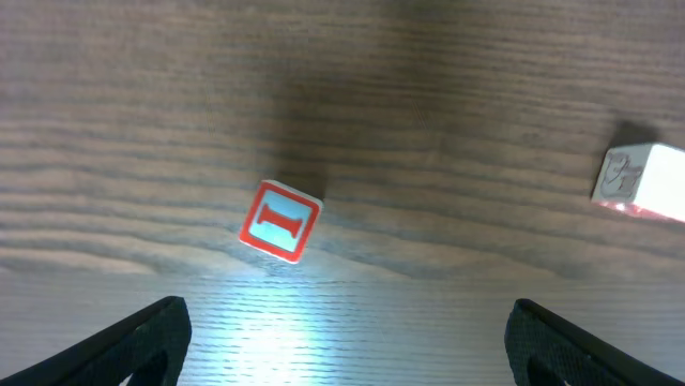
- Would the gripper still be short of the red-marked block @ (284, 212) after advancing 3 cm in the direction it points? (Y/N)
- Y
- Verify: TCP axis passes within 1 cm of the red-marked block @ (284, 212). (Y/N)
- N
